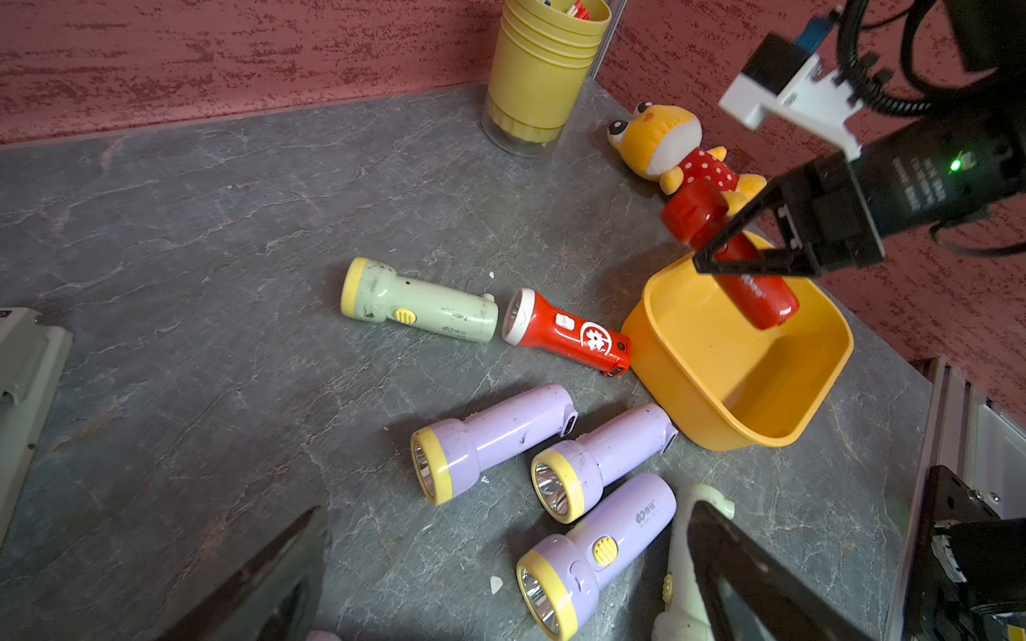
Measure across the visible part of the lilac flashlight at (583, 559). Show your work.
Actual size ~ 12.0 cm
Edges: (531, 612), (663, 480)
Size in the image = sqrt((663 - 531)**2 + (612 - 480)**2) = 187 px
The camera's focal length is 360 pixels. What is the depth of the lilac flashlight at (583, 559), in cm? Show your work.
Depth = focal length * actual size / size in the image = 360 * 12.0 / 187 = 23.1 cm
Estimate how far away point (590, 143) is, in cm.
54.9
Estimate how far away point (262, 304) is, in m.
0.282
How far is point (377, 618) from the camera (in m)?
0.208
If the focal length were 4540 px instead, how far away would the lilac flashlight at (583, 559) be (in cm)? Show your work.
Depth = focal length * actual size / size in the image = 4540 * 12.0 / 187 = 291.3 cm
